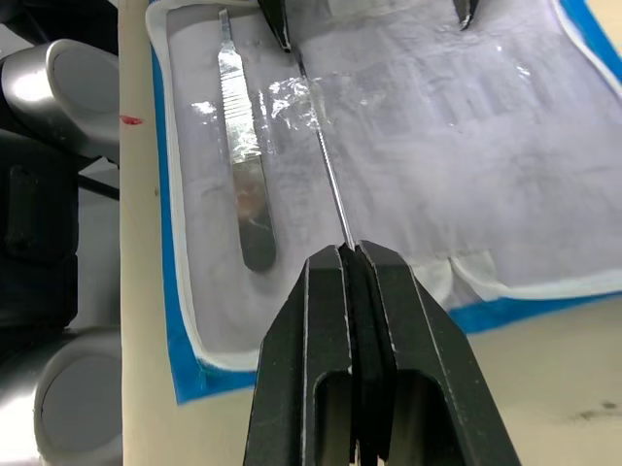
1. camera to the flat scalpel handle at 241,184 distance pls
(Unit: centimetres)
approx. 14.3 centimetres
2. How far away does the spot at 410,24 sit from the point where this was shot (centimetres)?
approx. 16.0 centimetres
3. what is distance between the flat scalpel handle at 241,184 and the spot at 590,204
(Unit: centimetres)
approx. 12.8 centimetres
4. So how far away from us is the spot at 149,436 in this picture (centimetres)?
approx. 13.0 centimetres
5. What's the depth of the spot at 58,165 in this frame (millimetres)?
approx. 287 millimetres
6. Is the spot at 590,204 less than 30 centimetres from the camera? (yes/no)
yes
